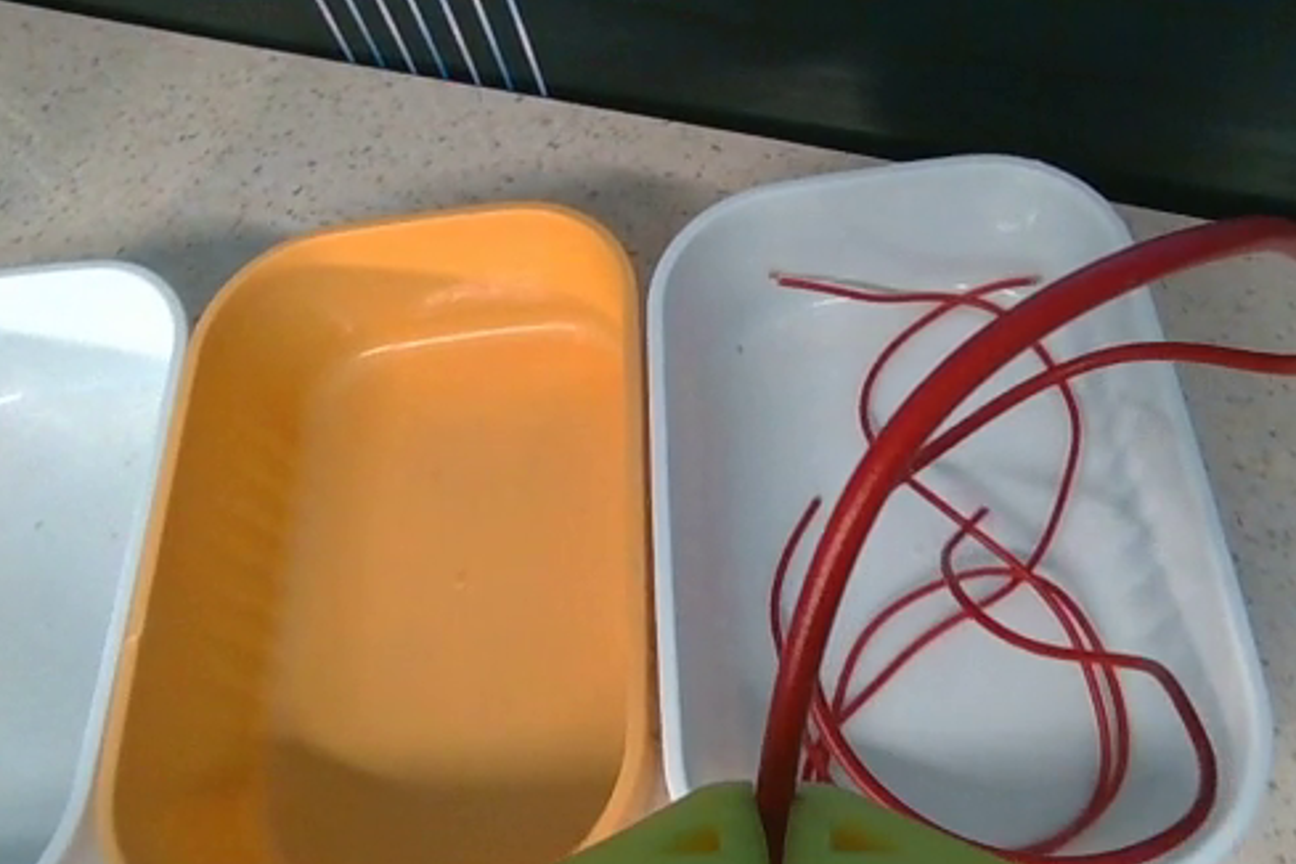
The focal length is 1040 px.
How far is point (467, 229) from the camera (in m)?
0.39
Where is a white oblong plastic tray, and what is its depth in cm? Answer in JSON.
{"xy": [46, 369], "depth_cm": 43.1}
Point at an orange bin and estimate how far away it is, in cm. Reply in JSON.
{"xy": [380, 706], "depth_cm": 36.5}
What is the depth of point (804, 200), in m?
0.37
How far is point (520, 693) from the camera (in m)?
0.36
